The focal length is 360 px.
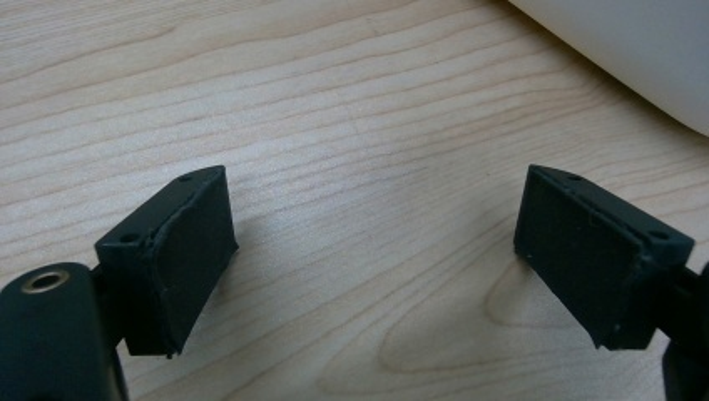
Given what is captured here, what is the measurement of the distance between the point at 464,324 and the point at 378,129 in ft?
0.212

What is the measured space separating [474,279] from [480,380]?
0.082ft

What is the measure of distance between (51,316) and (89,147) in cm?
7.8

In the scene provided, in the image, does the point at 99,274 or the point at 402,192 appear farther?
the point at 402,192

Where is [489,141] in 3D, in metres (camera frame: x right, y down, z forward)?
(0.044, -0.020, 0.119)

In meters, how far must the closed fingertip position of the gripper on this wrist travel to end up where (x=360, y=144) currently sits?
0.016

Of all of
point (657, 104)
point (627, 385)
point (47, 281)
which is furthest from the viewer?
point (657, 104)

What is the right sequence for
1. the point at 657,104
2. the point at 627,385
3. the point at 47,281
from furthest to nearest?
the point at 657,104 → the point at 627,385 → the point at 47,281

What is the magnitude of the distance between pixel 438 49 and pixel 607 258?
0.096 meters

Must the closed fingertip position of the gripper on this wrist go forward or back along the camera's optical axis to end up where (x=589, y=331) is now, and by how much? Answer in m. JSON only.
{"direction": "back", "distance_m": 0.036}

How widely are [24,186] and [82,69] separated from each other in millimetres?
45

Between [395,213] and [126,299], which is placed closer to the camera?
[126,299]

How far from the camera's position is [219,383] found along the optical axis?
8.8 centimetres

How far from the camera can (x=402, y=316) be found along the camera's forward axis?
0.096m

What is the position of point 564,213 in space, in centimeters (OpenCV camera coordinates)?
(4.5, 0.3, 7.7)

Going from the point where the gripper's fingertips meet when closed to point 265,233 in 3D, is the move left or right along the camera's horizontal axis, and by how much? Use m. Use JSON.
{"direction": "left", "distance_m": 0.030}

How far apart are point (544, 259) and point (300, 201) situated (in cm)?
6.7

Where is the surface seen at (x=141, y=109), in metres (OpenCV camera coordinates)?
(-0.070, -0.030, 0.119)

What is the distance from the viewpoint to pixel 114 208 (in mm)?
105

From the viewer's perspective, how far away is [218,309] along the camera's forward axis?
0.313ft

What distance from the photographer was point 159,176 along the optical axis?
0.110 m

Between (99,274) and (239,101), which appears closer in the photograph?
(99,274)

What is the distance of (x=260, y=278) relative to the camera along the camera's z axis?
0.325 ft

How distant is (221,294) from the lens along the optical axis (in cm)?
9.7

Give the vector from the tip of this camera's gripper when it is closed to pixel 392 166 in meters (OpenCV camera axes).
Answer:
(0.007, -0.006, 0.006)

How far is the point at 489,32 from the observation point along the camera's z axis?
138 millimetres

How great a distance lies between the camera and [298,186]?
0.362 feet
